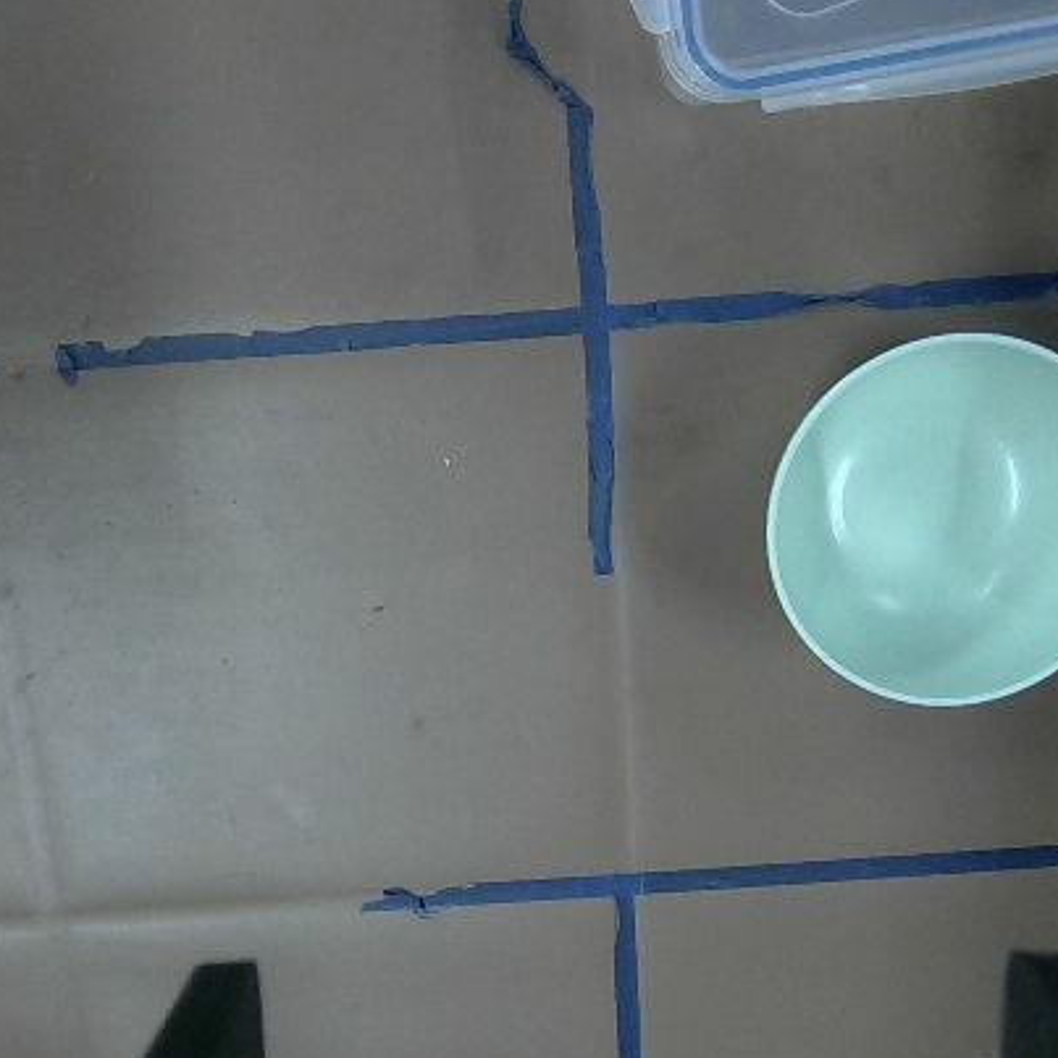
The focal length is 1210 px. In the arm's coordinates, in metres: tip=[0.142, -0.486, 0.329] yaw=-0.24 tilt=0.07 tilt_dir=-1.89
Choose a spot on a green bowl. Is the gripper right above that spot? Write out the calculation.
Green bowl: at (959, 500)
Spot straight below the gripper: (572, 554)
Offset right in the image ≈ 0.153 m
Offset up in the image ≈ 0.021 m
Image right, in the arm's axes = (cos(yaw), sin(yaw)) = (cos(-0.24), sin(-0.24)) = (0.971, -0.238)
Image up, in the arm's axes = (-sin(yaw), cos(yaw)) = (0.238, 0.971)
Move = offset right × image right + offset up × image up = 0.153 × (0.971, -0.238) + 0.021 × (0.238, 0.971) = (0.154, -0.016) m
Target = tip + move = (0.142, -0.486) + (0.154, -0.016) = (0.296, -0.502) m
Length of the move = √(0.154² + (-0.016)²) = 0.155 m
Lined up (within 0.02 m)? 0.155 ≥ 0.02, so no
